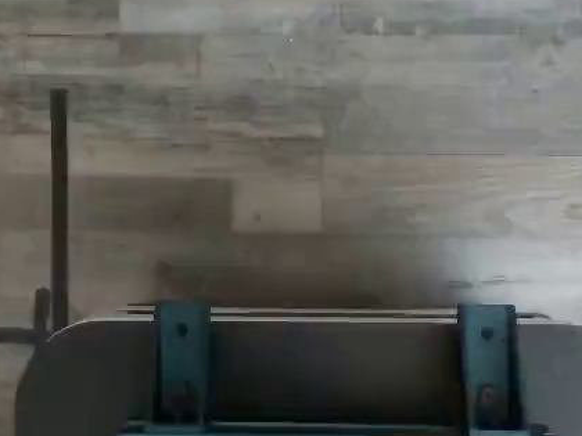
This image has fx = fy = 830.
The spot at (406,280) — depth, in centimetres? 98.6
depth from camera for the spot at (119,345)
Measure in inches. 26.4
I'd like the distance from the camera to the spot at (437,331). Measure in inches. 26.1
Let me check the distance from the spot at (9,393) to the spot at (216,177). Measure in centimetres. 35.4
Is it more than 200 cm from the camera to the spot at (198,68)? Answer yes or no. no
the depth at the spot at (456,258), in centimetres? 98.6
